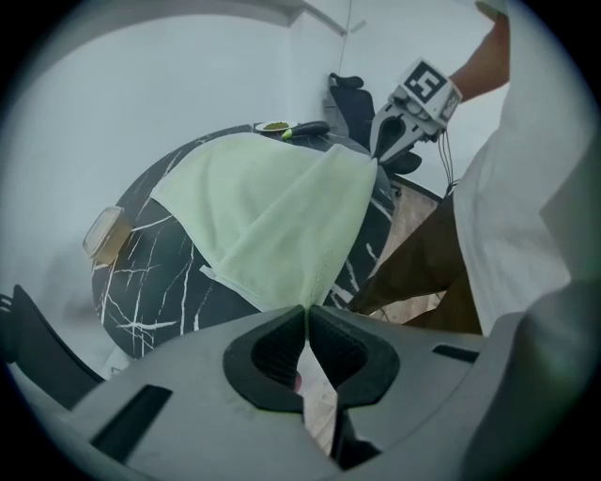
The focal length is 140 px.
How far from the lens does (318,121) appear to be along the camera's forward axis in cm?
36.7

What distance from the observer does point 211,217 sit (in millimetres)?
179

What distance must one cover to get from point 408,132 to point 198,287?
1.247ft

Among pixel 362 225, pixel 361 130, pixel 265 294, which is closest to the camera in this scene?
pixel 265 294

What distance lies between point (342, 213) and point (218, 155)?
31.2cm

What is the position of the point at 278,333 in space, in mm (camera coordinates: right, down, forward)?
(-15, 55, 73)

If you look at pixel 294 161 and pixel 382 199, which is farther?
pixel 294 161

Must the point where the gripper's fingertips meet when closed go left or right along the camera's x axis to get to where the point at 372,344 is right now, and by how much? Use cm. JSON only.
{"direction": "right", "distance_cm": 2.4}

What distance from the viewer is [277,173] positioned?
0.764 feet

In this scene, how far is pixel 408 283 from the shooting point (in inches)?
11.89

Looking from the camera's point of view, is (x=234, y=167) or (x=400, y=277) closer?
(x=234, y=167)

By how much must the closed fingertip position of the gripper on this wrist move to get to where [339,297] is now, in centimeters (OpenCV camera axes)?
(2.8, 0.6, 2.5)

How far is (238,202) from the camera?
0.191 meters

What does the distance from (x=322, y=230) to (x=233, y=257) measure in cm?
10.7

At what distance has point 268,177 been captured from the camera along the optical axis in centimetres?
22.6

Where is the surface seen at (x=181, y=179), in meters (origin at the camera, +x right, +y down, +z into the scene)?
(-0.252, -0.122, 0.226)

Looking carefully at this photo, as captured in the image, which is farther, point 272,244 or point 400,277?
point 400,277

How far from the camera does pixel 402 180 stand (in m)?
1.378

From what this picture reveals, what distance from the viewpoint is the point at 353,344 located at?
0.201ft

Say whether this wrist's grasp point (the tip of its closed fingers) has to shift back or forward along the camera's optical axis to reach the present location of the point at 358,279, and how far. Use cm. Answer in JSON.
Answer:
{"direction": "forward", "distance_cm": 3.6}

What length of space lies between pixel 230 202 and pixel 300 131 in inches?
12.79

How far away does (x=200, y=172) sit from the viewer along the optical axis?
233 millimetres

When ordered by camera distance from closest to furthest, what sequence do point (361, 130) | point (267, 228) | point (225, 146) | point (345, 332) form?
point (345, 332) → point (267, 228) → point (225, 146) → point (361, 130)

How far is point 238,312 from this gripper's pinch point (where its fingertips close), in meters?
0.076

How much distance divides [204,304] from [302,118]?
1361mm

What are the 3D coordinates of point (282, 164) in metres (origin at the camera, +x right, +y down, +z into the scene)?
(-0.041, -0.142, 0.250)

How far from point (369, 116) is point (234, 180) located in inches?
54.24
